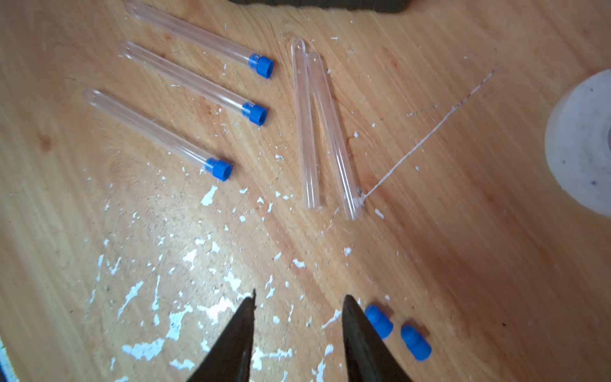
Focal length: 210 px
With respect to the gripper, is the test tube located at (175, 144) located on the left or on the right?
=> Left!
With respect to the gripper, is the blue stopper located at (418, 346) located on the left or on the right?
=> Right!
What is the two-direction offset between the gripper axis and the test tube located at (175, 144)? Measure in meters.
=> You'd move 0.123m left and 0.029m up.
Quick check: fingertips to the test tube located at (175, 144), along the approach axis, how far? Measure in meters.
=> 0.141m in the pointing direction.
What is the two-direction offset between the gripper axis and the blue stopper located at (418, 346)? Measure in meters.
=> Go 0.096m right and 0.098m down.
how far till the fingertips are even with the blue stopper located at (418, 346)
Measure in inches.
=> 1.5in from the fingertips.
